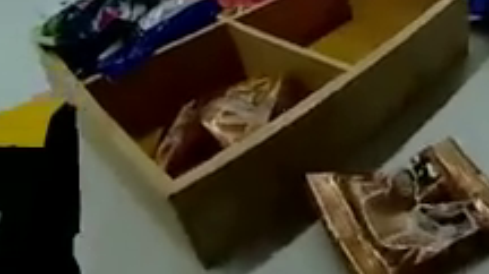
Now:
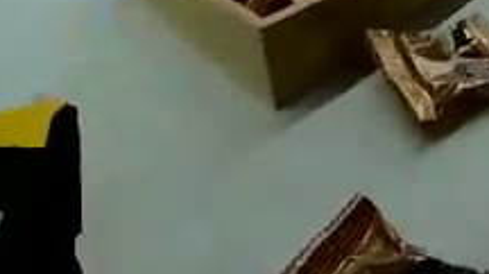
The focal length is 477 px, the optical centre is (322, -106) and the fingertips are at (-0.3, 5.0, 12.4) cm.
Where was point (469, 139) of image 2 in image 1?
out of view
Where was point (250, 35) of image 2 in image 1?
[161, 198]
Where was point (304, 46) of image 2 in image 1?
[228, 204]
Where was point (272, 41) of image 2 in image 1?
[187, 204]
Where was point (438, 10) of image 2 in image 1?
[398, 128]
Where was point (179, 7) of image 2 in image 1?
[95, 135]
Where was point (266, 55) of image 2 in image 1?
[181, 221]
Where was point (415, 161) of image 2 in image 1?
out of view
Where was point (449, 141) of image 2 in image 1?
out of view
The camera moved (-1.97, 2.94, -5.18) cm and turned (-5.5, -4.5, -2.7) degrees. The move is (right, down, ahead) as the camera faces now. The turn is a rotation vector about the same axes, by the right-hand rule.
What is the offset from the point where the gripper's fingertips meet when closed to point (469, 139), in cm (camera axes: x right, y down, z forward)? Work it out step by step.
Same point in image 1: out of view, so can't triangulate
Depth by eye: about 17.6 cm
Right of the camera: about 6.3 cm
Down from the camera: about 10.4 cm
Offset = (right, down, depth) - fingertips = (6.3, 10.4, 17.6) - (-0.3, 5.0, 12.4) = (6.6, 5.4, 5.2) cm
If I closed now, would that point be between the fingertips? no
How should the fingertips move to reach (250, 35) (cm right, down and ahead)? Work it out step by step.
Same point in image 1: (161, 198)
Lens distortion: too large to triangulate
Depth by eye: about 20.5 cm
Right of the camera: about -3.2 cm
Down from the camera: about 6.3 cm
Offset = (right, down, depth) - fingertips = (-3.2, 6.3, 20.5) - (-0.3, 5.0, 12.4) = (-2.9, 1.3, 8.1) cm
If I closed now, would that point be between the fingertips? no
